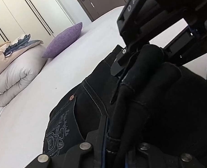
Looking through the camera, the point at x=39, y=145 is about 29 centimetres away.
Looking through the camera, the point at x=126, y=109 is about 8 centimetres away.
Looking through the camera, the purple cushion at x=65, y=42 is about 104 centimetres away.
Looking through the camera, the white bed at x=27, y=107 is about 57 centimetres away.
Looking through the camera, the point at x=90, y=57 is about 52 centimetres away.
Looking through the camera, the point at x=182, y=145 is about 12 centimetres away.
